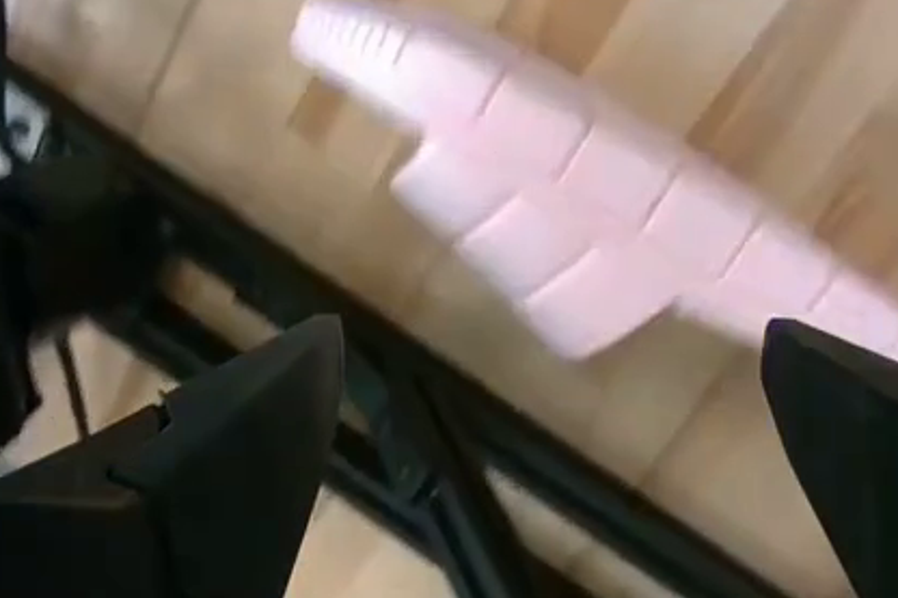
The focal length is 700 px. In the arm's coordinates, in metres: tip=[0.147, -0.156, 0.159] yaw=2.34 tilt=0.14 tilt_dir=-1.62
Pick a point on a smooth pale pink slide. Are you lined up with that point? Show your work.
Smooth pale pink slide: at (603, 225)
Spot straight below the gripper: (560, 222)
Offset right in the picture ~ 0.011 m
Offset up in the picture ~ -0.001 m
Picture right, in the arm's axes = (cos(yaw), sin(yaw)) = (cos(2.34), sin(2.34)) = (-0.696, 0.718)
Picture up, in the arm's axes = (-sin(yaw), cos(yaw)) = (-0.718, -0.696)
Move = offset right * picture right + offset up * picture up = 0.011 * (-0.696, 0.718) + (-0.001) * (-0.718, -0.696) = (-0.007, 0.009) m
Goal = tip + move = (0.147, -0.156) + (-0.007, 0.009) = (0.140, -0.147) m
Distance to move = sqrt((-0.007)**2 + 0.009**2) = 0.011 m
Lined up (within 0.02 m)? 0.011 < 0.02, so yes
